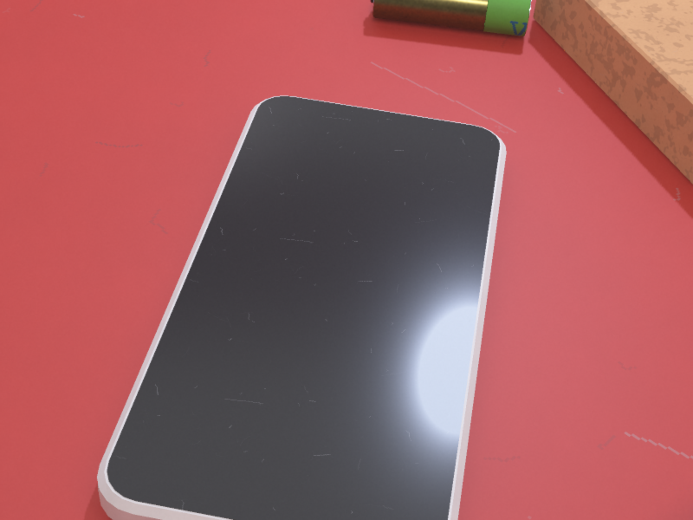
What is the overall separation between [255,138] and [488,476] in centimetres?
12.0

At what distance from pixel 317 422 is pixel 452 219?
0.08 m

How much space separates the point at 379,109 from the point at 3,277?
0.405ft

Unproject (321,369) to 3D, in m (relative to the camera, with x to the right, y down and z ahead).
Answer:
(-0.005, 0.024, 0.264)

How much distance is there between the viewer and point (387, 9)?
0.39 metres

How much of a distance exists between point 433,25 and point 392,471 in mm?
194

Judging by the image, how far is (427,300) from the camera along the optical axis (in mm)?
283

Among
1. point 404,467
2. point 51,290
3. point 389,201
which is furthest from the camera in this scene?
point 389,201

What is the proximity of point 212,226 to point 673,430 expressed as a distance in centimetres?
11.9

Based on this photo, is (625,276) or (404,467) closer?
(404,467)

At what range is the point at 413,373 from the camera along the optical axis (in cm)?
26.5

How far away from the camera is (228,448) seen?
0.25 metres

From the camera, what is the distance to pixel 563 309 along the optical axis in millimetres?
296

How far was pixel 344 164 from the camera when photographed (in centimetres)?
32.1

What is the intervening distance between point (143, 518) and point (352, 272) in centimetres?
8.3

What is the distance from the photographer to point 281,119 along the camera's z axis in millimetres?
335

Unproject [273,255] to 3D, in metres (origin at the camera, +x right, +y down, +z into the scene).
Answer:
(-0.018, -0.001, 0.291)

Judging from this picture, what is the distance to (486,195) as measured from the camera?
1.033ft

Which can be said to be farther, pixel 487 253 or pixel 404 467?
pixel 487 253

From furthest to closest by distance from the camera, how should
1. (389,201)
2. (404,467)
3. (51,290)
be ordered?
1. (389,201)
2. (51,290)
3. (404,467)

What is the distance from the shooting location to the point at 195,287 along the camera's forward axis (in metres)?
0.28

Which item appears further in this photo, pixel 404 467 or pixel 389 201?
pixel 389 201

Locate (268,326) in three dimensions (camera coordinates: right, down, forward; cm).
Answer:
(-1.8, 1.5, 27.3)
